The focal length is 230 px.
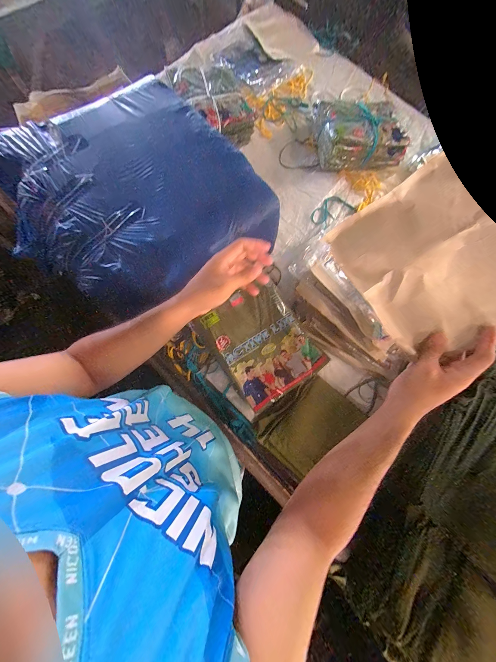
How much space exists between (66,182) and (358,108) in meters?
0.854

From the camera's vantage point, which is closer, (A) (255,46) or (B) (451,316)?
(B) (451,316)

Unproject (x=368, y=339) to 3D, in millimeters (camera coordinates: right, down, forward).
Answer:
(284, 21, 545)

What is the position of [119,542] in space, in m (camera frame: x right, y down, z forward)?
(-0.102, 0.168, 0.184)

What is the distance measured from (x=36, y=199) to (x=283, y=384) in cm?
64.6

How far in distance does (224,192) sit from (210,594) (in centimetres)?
59.4

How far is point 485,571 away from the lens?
35.6 cm

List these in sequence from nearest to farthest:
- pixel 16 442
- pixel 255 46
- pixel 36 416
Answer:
pixel 16 442, pixel 36 416, pixel 255 46

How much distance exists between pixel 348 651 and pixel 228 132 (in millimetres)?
1250

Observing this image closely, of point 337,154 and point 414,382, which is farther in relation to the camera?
point 337,154

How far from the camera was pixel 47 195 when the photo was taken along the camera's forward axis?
46.5 centimetres

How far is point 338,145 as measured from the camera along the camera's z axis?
68.2 cm

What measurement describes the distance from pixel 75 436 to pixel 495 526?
632mm

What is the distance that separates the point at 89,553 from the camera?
0.535ft

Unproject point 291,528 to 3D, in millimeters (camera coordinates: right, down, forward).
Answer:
(60, 273, 320)

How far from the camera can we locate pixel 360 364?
2.032 ft

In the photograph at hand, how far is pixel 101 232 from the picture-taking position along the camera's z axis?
0.436 meters

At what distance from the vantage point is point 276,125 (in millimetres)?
824

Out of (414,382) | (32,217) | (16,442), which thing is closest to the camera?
(16,442)

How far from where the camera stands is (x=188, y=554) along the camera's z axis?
211mm

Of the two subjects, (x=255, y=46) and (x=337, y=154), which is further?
(x=255, y=46)

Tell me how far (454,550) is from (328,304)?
488mm

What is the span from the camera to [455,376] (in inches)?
12.83
